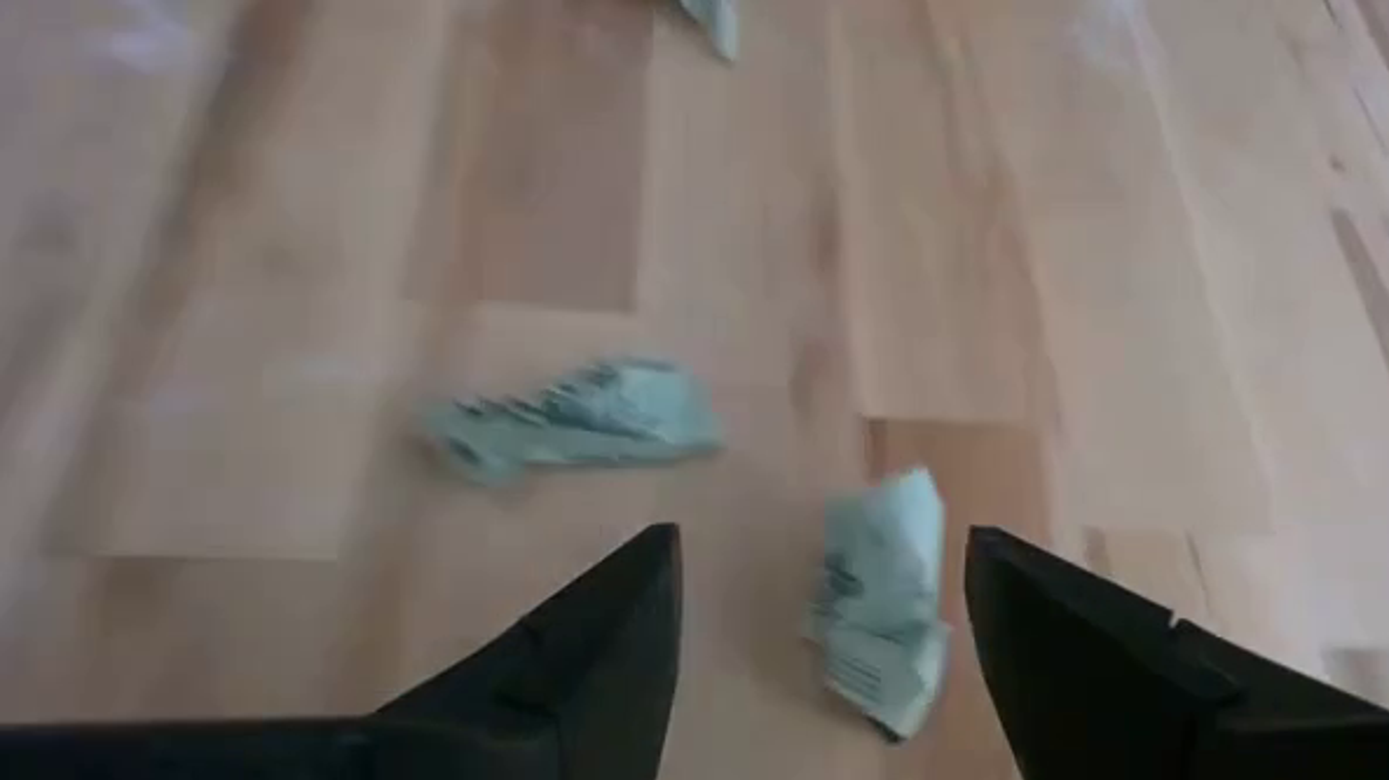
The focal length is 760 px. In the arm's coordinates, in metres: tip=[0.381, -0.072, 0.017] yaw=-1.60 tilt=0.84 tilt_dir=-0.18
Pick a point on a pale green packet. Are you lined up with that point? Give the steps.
Pale green packet: pixel (877, 624)
Spot straight below the gripper: (797, 599)
Error right in the picture: about 0.012 m
Error up in the picture: about -0.005 m
Picture right, in the arm's axes = (cos(yaw), sin(yaw)) = (cos(-1.60), sin(-1.60)) = (-0.029, -1.000)
Picture up, in the arm's axes = (-sin(yaw), cos(yaw)) = (1.000, -0.029)
Move = error right * picture right + error up * picture up = 0.012 * (-0.029, -1.000) + (-0.005) * (1.000, -0.029) = (-0.005, -0.012) m
New position = tip + move = (0.381, -0.072) + (-0.005, -0.012) = (0.376, -0.084) m
Distance to move = sqrt((-0.005)^2 + (-0.012)^2) = 0.013 m
Lined up (within 0.02 m)? 0.013 < 0.02, so yes
